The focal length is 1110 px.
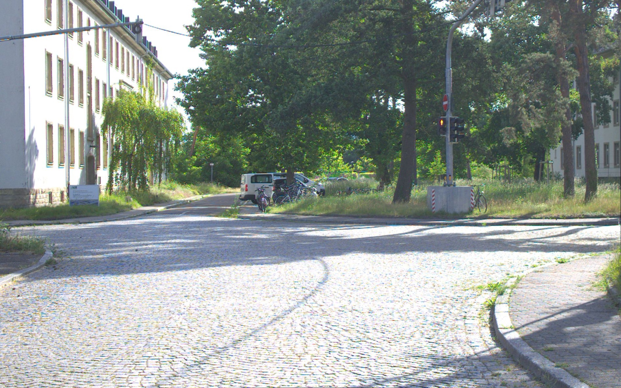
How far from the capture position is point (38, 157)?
49575 mm

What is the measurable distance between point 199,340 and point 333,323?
190 cm

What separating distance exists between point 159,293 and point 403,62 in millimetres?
29402

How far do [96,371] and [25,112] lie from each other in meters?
42.0

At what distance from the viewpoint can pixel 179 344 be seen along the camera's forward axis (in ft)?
33.1

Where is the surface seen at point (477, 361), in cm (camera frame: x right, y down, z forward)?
(145, 145, 945)

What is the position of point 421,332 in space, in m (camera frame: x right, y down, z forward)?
(1.14, 1.43, 11.23)

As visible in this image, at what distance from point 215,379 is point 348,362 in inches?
51.3

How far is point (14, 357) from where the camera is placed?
9547 millimetres

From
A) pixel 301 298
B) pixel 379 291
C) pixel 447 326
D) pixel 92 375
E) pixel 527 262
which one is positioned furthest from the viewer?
pixel 527 262

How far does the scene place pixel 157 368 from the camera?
8879 mm

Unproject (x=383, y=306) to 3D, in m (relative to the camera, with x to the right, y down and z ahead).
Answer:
(0.89, 1.37, 13.23)

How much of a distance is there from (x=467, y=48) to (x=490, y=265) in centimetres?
2265

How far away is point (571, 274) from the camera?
16764 millimetres

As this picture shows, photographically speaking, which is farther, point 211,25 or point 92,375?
point 211,25

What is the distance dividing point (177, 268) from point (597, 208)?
22634mm

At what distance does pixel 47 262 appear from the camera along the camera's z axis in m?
19.7

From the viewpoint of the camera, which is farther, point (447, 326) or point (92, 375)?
point (447, 326)

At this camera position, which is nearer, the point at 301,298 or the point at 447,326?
the point at 447,326

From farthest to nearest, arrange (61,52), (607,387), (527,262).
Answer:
(61,52), (527,262), (607,387)

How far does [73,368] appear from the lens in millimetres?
8972

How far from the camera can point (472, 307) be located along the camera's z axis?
13457 mm

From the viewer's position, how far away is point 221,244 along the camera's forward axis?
24.3 m
